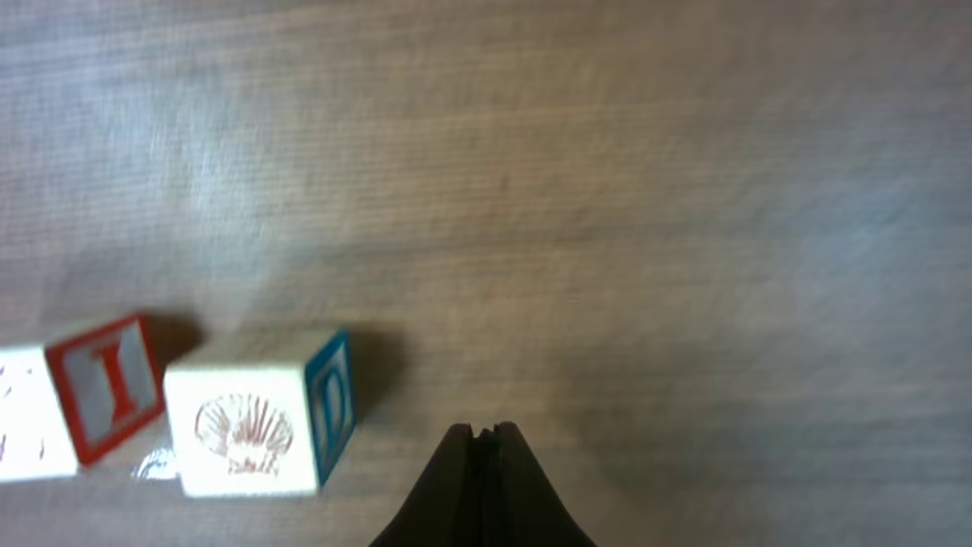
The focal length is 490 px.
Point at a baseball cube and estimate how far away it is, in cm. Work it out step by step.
Pixel: (261, 388)
Edges: (170, 415), (355, 410)
Size in pixels = √((355 − 170)² + (415 − 410)²) = 185 px
True size ≈ 4.1 cm
Distance = focal length × true size ÷ size in pixels = 490 × 4.1 ÷ 185 = 10.9 cm
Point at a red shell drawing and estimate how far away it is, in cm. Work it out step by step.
Pixel: (245, 430)
Edges: (196, 432), (291, 435)
Size in pixels = √((291 − 196)² + (435 − 432)²) = 95 px
True size ≈ 2.0 cm
Distance = focal length × true size ÷ size in pixels = 490 × 2.0 ÷ 95 = 10.3 cm
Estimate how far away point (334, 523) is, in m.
0.143
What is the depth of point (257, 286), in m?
0.129
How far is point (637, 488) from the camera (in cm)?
13.7
